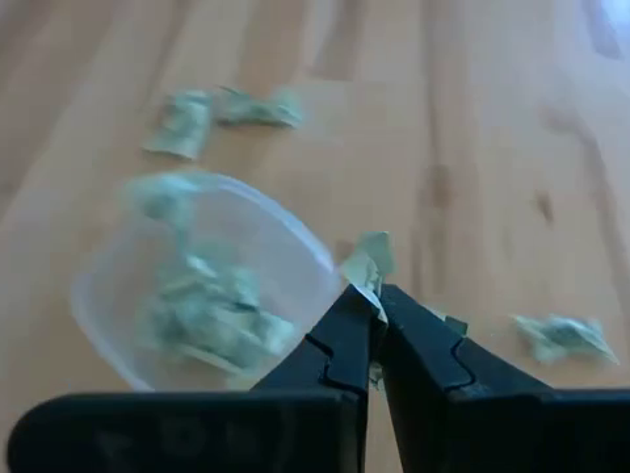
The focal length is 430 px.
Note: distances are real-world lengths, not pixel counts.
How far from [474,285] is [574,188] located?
4.20 inches

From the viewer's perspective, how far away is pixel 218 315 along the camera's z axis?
0.177 metres

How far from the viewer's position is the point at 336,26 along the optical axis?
13.12 inches

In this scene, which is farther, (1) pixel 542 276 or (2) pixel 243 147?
(2) pixel 243 147

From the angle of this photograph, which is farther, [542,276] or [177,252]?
[542,276]

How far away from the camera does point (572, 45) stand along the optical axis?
13.51 inches

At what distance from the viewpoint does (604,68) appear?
331 mm

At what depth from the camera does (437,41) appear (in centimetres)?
33.3

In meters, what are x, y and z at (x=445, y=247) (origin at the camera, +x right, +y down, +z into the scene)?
(0.075, 0.006, 0.241)

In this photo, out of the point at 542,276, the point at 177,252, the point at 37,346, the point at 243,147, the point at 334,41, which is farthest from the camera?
the point at 334,41

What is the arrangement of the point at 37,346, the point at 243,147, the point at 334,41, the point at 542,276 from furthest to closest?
the point at 334,41 → the point at 243,147 → the point at 542,276 → the point at 37,346

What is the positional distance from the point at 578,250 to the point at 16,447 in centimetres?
27.7

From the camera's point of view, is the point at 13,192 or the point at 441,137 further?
the point at 441,137

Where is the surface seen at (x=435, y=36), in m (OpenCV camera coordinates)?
(0.096, -0.160, 0.336)

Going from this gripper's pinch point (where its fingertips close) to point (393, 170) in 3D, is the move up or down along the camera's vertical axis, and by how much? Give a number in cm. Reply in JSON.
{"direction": "up", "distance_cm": 6.0}

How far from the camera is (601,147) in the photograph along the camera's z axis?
0.943 ft

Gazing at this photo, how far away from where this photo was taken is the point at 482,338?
8.51 inches

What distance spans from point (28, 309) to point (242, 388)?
11.0 centimetres

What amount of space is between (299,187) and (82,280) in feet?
0.403

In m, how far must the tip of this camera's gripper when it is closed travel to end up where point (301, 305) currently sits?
0.111

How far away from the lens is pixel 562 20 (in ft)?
1.182

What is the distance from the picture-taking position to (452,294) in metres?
0.227

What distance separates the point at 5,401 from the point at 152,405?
0.672ft

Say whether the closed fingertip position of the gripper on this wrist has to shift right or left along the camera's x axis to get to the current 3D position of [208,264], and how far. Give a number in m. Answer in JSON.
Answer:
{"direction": "left", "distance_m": 0.061}

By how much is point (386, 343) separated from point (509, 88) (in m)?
0.291

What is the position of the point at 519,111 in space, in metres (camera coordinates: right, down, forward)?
(0.148, -0.091, 0.300)

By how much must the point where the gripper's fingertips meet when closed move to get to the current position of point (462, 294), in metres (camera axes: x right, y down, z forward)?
(0.063, 0.013, 0.119)
